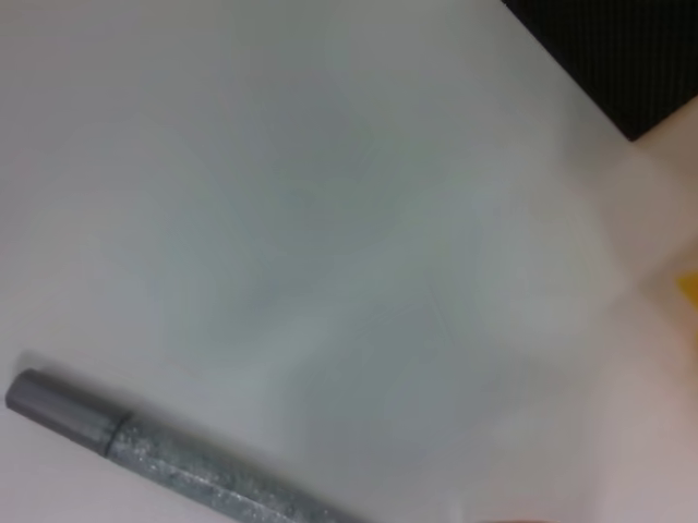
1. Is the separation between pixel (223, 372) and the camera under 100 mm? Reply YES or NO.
NO
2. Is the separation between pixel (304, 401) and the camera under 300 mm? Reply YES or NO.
YES
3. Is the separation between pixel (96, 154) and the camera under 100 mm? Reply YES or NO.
NO
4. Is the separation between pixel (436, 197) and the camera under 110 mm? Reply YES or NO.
NO
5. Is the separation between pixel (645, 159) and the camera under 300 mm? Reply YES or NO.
YES
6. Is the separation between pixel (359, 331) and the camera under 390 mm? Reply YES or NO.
YES
